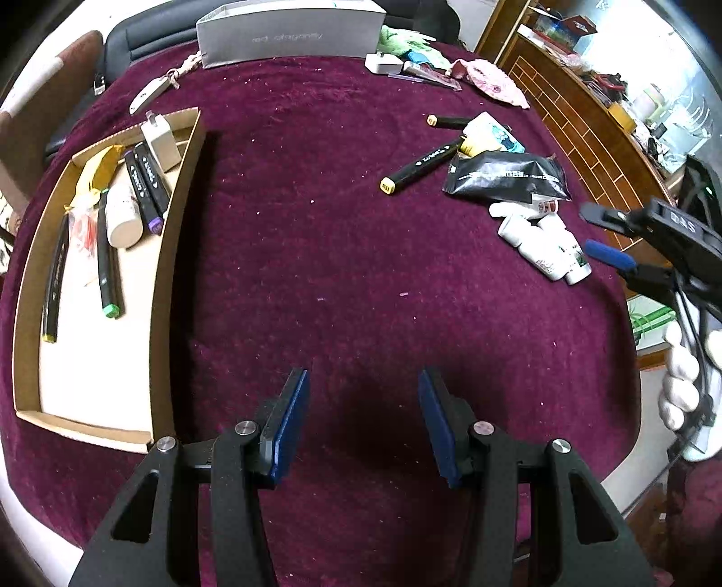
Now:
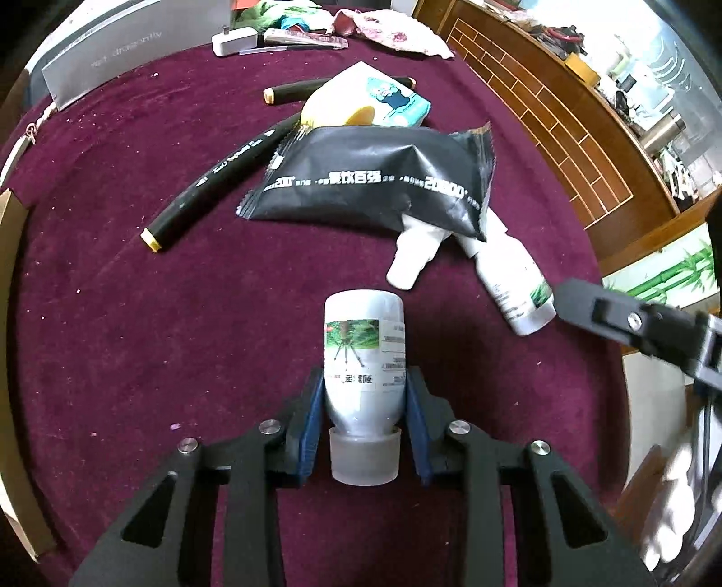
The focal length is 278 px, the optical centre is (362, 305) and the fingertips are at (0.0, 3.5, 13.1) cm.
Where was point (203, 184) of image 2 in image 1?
[420, 165]
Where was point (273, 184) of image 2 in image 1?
[466, 176]
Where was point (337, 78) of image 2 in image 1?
[474, 121]
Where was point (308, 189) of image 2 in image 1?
[490, 178]
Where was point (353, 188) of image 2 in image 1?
[511, 179]
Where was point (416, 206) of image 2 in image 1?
[539, 188]
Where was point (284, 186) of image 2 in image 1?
[475, 177]
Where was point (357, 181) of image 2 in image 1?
[513, 175]
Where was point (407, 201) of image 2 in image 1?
[534, 186]
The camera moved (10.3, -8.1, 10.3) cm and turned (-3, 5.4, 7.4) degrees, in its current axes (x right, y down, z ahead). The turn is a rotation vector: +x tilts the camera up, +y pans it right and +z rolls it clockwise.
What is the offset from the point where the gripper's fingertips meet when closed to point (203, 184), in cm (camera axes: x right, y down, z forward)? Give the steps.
Match in image 1: (420, 165)
Lens distortion: too large to triangulate
Depth ~ 12.6 cm
Right of the camera ~ -8.9 cm
Down from the camera ~ -6.7 cm
Offset = (right, down, depth) - fingertips = (-8.9, -6.7, 12.6) - (0.0, 3.5, 13.1) = (-8.9, -10.2, -0.5) cm
Between the fingers? no
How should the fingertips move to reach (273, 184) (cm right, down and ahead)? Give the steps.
Match in image 1: (466, 176)
Lens distortion: too large to triangulate
Depth ~ 12.9 cm
Right of the camera ~ -4.6 cm
Down from the camera ~ -6.2 cm
Offset = (right, down, depth) - fingertips = (-4.6, -6.2, 12.9) - (0.0, 3.5, 13.1) = (-4.6, -9.7, -0.2) cm
Between the fingers? no
